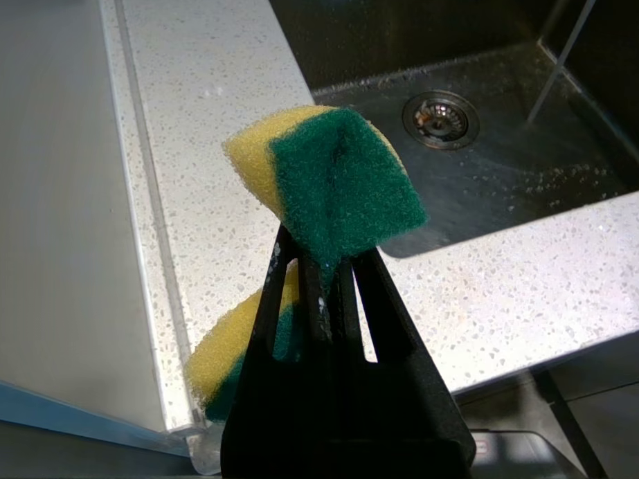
Input: Compute the depth of point <368, 111> in camera coordinates.
(1) 70.3 centimeters
(2) 121.2 centimeters
Output: 1
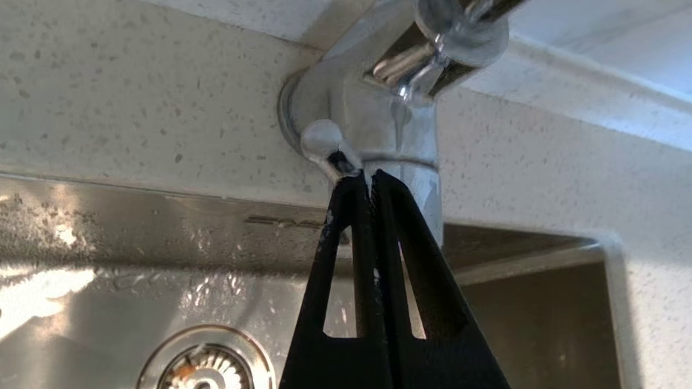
Input: Compute the depth of point <206, 359> in camera coordinates.
(1) 40.9 centimeters
(2) 67.8 centimeters
Output: 1
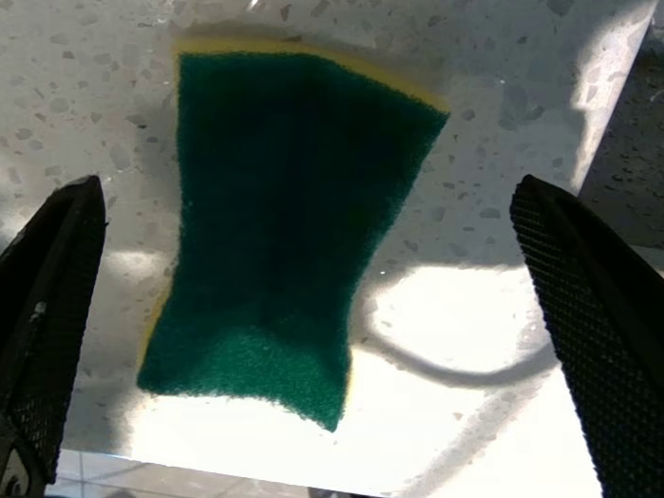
Input: Compute the depth of point <332, 375> in camera coordinates.
(1) 8.3 centimeters
(2) 17.7 centimeters
Output: 2
